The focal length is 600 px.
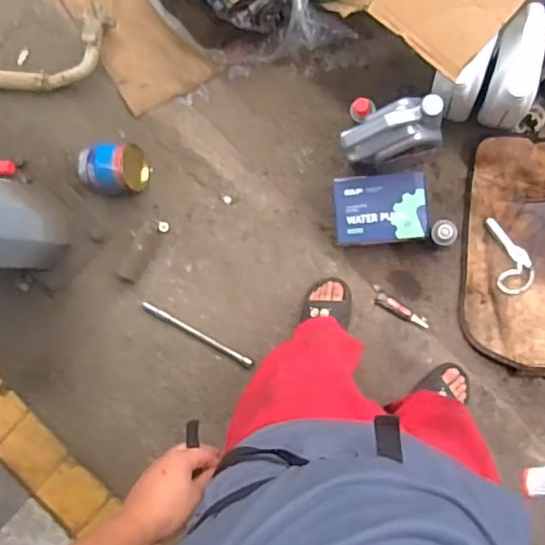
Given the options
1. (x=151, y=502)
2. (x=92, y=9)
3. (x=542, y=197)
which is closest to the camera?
(x=151, y=502)

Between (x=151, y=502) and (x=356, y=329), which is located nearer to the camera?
(x=151, y=502)

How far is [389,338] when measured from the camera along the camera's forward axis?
1.45 meters

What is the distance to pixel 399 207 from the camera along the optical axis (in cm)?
137.4

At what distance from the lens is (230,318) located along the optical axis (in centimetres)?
152.1

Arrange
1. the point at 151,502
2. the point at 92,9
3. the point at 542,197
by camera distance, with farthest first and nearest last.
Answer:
the point at 92,9
the point at 542,197
the point at 151,502

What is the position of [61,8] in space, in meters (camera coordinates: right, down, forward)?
(-0.523, -0.677, 1.615)

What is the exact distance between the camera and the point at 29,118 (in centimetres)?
161.9

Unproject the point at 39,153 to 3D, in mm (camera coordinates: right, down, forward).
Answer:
(-576, -304, 1627)

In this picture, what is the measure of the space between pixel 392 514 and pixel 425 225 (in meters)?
1.00

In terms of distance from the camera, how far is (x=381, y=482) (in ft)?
1.55

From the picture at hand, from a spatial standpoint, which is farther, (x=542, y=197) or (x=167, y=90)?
(x=167, y=90)

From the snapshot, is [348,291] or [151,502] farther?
[348,291]

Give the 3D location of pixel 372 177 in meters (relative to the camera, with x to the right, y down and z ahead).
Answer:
(0.243, -0.228, 1.399)

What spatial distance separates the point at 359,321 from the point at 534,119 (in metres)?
0.67

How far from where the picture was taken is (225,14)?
1327 millimetres

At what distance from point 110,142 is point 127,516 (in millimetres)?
1164

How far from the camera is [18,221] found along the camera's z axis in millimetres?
1379

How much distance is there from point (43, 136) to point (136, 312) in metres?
0.51

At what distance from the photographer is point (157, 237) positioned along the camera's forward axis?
1554mm

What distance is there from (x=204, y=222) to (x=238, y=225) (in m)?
0.09

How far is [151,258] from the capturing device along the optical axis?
1.56 meters

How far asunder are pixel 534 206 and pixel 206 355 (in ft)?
2.92
